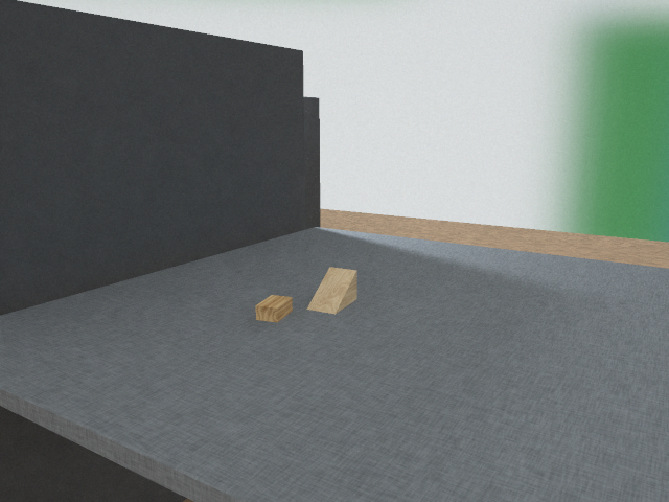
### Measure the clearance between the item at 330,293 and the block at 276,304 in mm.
26 millimetres

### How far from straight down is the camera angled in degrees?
77°

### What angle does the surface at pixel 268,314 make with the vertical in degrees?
0°

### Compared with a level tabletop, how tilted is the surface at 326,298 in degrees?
31°

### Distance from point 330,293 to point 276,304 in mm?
117 millimetres

